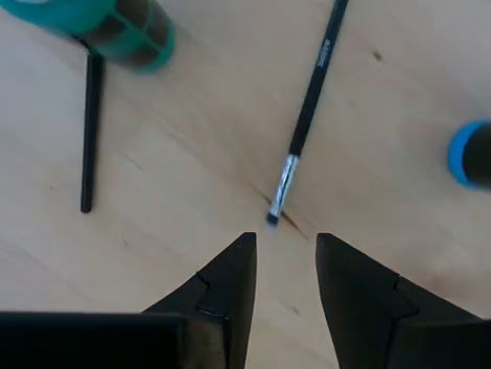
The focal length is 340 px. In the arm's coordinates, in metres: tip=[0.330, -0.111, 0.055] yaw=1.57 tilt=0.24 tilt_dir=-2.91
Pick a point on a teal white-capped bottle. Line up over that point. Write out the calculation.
Teal white-capped bottle: pixel (121, 24)
Spot straight below the gripper: (281, 213)
Error right in the picture ≈ -0.054 m
Error up in the picture ≈ 0.072 m
Picture right, in the arm's axes = (cos(yaw), sin(yaw)) = (cos(1.57), sin(1.57)) = (0.001, 1.000)
Picture up, in the arm's axes = (-sin(yaw), cos(yaw)) = (-1.000, 0.001)
Move = error right × picture right + error up × picture up = -0.054 × (0.001, 1.000) + 0.072 × (-1.000, 0.001) = (-0.072, -0.054) m
Target = tip + move = (0.330, -0.111) + (-0.072, -0.054) = (0.258, -0.165) m
Distance to move = √((-0.072)² + (-0.054)²) = 0.090 m
Already lined up (within 0.02 m)? 0.090 ≥ 0.02, so no
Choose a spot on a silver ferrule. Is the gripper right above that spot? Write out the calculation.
Silver ferrule: pixel (290, 162)
Spot straight below the gripper: (281, 213)
Error right in the picture ≈ 0.004 m
Error up in the picture ≈ 0.025 m
Picture right, in the arm's axes = (cos(yaw), sin(yaw)) = (cos(1.57), sin(1.57)) = (0.001, 1.000)
Picture up, in the arm's axes = (-sin(yaw), cos(yaw)) = (-1.000, 0.001)
Move = error right × picture right + error up × picture up = 0.004 × (0.001, 1.000) + 0.025 × (-1.000, 0.001) = (-0.025, 0.004) m
Target = tip + move = (0.330, -0.111) + (-0.025, 0.004) = (0.305, -0.107) m
Distance to move = √((-0.025)² + 0.004²) = 0.025 m
Lined up (within 0.02 m)? 0.025 ≥ 0.02, so no
